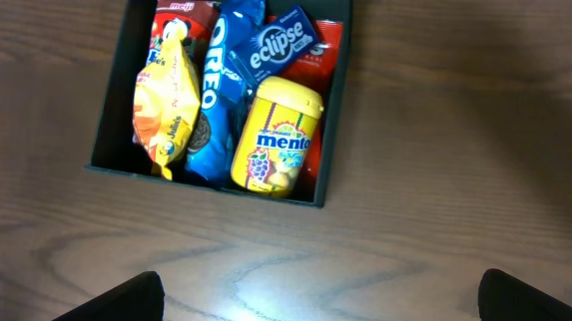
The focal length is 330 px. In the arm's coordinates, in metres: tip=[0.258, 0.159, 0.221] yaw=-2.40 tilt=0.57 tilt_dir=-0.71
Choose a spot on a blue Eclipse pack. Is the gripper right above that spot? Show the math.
Blue Eclipse pack: at (275, 40)
Where the gripper would land: (335, 245)
Error right in the picture ≈ -0.057 m
Error up in the picture ≈ 0.197 m
Picture right, in the arm's axes = (cos(yaw), sin(yaw)) = (cos(-2.40), sin(-2.40)) = (-0.737, -0.675)
Picture up, in the arm's axes = (-sin(yaw), cos(yaw)) = (0.675, -0.737)
Move = error right × picture right + error up × picture up = -0.057 × (-0.737, -0.675) + 0.197 × (0.675, -0.737) = (0.175, -0.107) m
Target = tip + move = (0.258, 0.159) + (0.175, -0.107) = (0.433, 0.052) m
Length of the move = √(0.175² + (-0.107)²) = 0.205 m
Lined up (within 0.02 m)? 0.205 ≥ 0.02, so no
